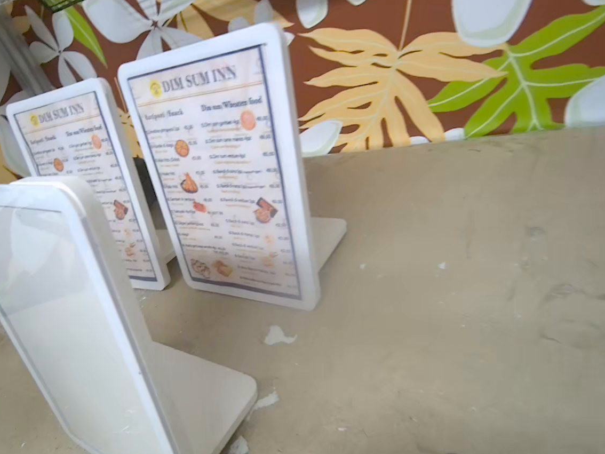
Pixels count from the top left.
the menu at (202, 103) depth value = 291 millimetres
